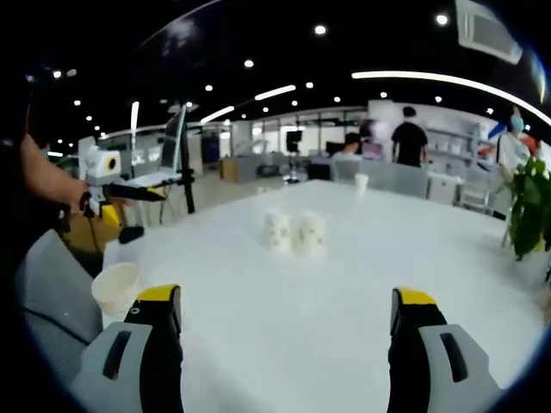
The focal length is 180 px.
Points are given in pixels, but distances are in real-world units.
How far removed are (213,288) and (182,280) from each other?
70mm

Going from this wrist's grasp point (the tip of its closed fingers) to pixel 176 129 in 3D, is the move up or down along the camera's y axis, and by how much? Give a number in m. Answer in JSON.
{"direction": "up", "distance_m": 0.345}

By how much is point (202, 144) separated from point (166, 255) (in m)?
6.129

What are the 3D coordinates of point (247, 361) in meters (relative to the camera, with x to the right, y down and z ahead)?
(-0.042, 0.175, 0.152)

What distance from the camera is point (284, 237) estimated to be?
375 mm

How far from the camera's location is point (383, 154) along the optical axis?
263.4cm

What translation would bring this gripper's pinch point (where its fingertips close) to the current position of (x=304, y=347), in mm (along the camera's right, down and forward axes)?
(13, 111, 46)

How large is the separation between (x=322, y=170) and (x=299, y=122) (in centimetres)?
230.2

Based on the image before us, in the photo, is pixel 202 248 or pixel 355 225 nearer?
pixel 202 248

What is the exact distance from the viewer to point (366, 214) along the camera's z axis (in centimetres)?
58.4

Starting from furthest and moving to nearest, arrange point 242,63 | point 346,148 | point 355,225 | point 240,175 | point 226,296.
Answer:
point 240,175 > point 242,63 > point 346,148 > point 355,225 > point 226,296

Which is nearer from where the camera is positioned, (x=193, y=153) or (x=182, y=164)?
(x=182, y=164)

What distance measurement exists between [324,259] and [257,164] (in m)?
5.546

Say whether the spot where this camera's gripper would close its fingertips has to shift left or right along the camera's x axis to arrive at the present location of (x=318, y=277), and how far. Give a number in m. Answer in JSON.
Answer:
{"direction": "right", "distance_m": 0.050}

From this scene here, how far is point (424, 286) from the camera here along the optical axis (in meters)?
0.237

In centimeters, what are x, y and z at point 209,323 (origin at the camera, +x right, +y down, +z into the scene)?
(-10.3, 15.9, 20.2)

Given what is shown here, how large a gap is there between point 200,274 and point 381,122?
3.343 m

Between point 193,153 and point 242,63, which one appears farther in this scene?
point 193,153

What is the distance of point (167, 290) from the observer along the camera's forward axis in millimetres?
88

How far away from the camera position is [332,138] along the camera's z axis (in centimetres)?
541.8

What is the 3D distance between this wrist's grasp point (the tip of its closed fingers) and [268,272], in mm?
208

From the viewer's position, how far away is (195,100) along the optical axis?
4102 mm

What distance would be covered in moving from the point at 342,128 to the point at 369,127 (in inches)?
113.36

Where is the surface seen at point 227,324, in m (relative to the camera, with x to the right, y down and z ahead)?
(-0.077, 0.157, 0.204)

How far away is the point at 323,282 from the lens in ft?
0.950

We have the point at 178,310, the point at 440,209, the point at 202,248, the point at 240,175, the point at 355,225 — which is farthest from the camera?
the point at 240,175

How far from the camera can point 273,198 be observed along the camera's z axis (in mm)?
798
